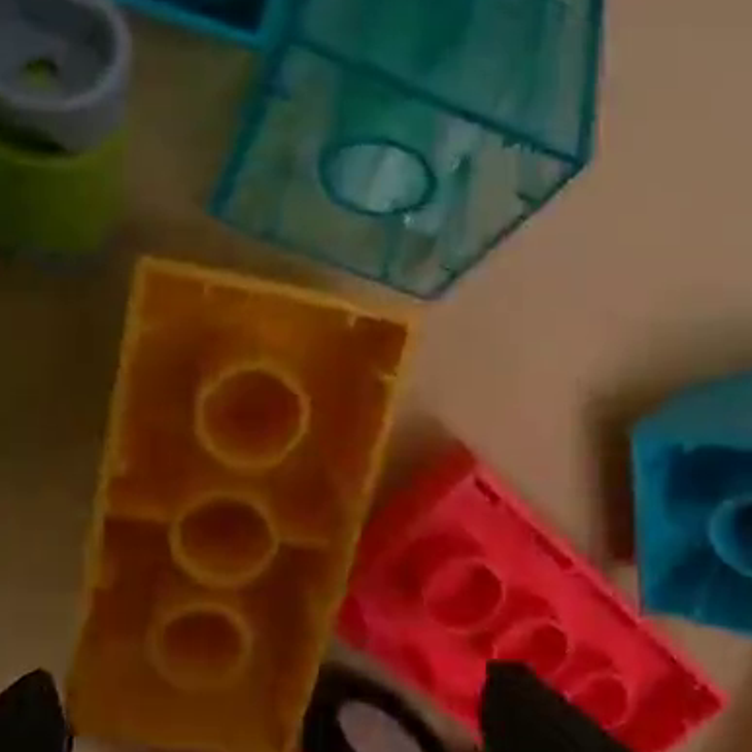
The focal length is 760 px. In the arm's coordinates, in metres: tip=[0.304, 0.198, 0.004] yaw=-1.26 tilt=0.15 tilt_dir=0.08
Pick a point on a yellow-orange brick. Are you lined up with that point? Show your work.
Yellow-orange brick: at (228, 523)
Spot straight below the gripper: (275, 680)
Error right in the picture ≈ -0.006 m
Error up in the picture ≈ 0.022 m
Picture right, in the arm's axes = (cos(yaw), sin(yaw)) = (cos(-1.26), sin(-1.26)) = (0.306, -0.952)
Picture up, in the arm's axes = (-sin(yaw), cos(yaw)) = (0.952, 0.306)
Move = error right × picture right + error up × picture up = -0.006 × (0.306, -0.952) + 0.022 × (0.952, 0.306) = (0.019, 0.012) m
New position = tip + move = (0.304, 0.198) + (0.019, 0.012) = (0.323, 0.210) m
Distance to move = √(0.019² + 0.012²) = 0.022 m
Lined up (within 0.02 m)? 0.022 ≥ 0.02, so no
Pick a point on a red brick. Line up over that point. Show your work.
Red brick: at (510, 622)
Spot straight below the gripper: (275, 680)
Error right in the picture ≈ 0.035 m
Error up in the picture ≈ -0.001 m
Picture right, in the arm's axes = (cos(yaw), sin(yaw)) = (cos(-1.26), sin(-1.26)) = (0.306, -0.952)
Picture up, in the arm's axes = (-sin(yaw), cos(yaw)) = (0.952, 0.306)
Move = error right × picture right + error up × picture up = 0.035 × (0.306, -0.952) + (-0.001) × (0.952, 0.306) = (0.010, -0.034) m
New position = tip + move = (0.304, 0.198) + (0.010, -0.034) = (0.314, 0.164) m
Distance to move = √(0.010² + (-0.034)²) = 0.035 m
Lined up before moving (within 0.02 m)? 0.035 ≥ 0.02, so no
